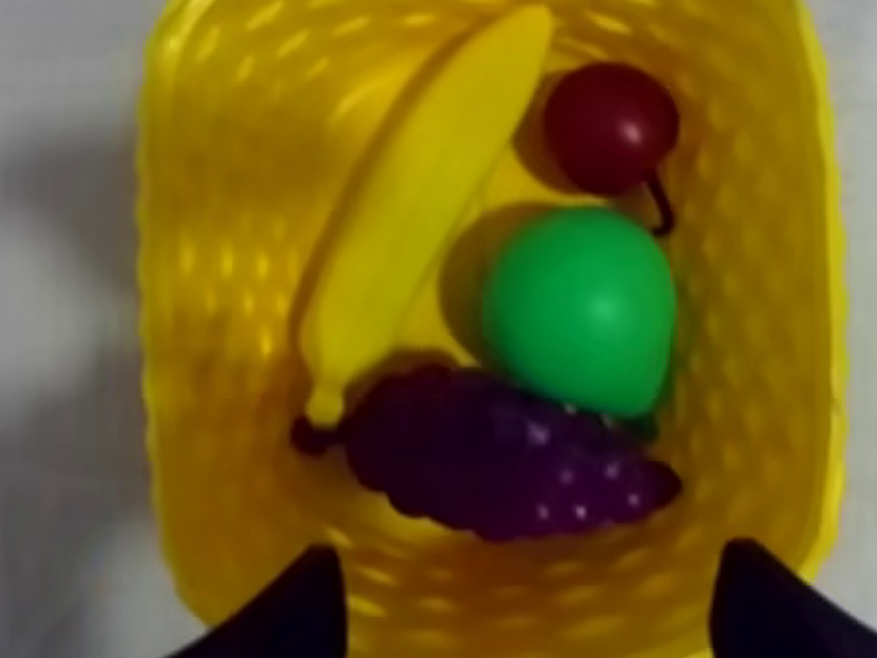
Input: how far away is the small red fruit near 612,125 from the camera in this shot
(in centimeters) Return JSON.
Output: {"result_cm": 24.9}
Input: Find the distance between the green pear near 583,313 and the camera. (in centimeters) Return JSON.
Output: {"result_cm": 24.0}
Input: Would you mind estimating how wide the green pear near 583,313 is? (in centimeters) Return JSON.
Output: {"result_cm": 6.5}
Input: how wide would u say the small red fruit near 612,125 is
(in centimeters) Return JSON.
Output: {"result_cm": 4.7}
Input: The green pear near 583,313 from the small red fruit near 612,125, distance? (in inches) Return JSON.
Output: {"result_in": 2.6}
